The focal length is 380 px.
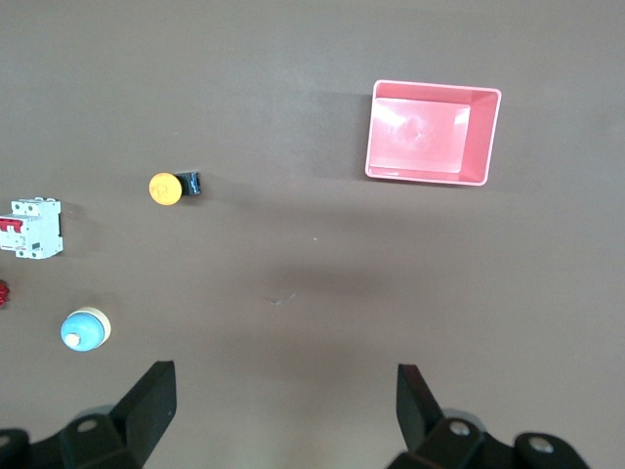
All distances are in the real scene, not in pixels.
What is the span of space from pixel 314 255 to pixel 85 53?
0.41 m

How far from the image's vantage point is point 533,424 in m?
0.59

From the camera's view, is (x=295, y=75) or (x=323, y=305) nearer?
(x=295, y=75)

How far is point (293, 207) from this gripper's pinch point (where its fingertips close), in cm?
37.7

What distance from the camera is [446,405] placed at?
1.934ft

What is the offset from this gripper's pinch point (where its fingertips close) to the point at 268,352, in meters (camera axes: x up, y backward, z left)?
(-0.118, -0.414, 0.061)

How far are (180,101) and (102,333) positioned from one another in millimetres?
355

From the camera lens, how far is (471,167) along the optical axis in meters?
0.48

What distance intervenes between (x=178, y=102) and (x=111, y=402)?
0.48 metres

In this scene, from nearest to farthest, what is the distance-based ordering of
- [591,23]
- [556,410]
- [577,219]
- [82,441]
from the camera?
[82,441]
[591,23]
[577,219]
[556,410]

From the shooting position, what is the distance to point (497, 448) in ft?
0.34

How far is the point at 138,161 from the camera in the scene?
519 millimetres

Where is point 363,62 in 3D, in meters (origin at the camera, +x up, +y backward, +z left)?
(0.223, -0.482, -0.062)

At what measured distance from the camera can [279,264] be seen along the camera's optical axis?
1.791 feet

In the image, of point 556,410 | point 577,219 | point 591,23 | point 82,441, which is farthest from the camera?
point 556,410

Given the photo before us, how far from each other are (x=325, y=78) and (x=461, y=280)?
338mm

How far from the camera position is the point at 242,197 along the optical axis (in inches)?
20.71

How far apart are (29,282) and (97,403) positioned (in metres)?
0.22

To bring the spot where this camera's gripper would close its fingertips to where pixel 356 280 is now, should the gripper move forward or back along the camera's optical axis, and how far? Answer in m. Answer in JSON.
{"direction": "forward", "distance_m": 0.384}

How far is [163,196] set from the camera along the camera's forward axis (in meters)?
0.46

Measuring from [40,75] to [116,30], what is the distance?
4.77 inches

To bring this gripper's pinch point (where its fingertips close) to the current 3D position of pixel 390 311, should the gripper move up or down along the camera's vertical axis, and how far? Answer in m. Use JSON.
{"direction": "down", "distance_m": 0.051}

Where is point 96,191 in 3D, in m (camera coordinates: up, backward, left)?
(0.063, -0.529, 0.309)

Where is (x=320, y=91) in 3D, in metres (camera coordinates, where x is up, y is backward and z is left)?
(0.189, -0.492, -0.008)

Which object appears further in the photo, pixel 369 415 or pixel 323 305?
pixel 369 415

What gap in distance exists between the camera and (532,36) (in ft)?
1.54
